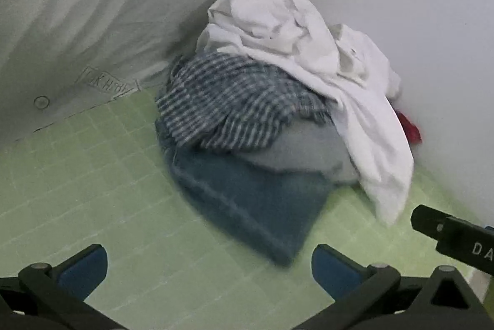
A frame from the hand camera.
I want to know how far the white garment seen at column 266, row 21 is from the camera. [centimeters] 41.5cm
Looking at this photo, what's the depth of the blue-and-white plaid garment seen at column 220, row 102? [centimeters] 40.0cm
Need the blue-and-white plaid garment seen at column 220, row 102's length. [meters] 0.240m
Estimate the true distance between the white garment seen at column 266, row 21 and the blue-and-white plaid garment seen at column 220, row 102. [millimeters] 149mm
